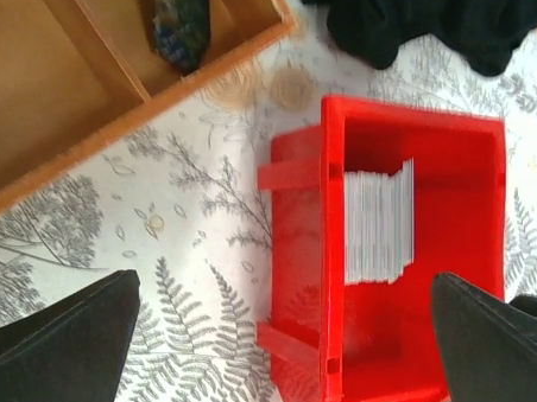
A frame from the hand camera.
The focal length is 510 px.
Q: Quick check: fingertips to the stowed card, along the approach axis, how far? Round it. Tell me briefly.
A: Estimated 4 inches.
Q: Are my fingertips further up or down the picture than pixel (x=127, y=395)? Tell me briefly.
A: The fingertips are further up in the picture.
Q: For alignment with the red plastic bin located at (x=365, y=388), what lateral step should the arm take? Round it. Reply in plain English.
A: 2 inches right to line up with the red plastic bin.
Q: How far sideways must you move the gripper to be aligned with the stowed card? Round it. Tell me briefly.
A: 2 inches right, more or less.
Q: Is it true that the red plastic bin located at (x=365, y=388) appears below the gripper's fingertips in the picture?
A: Yes.
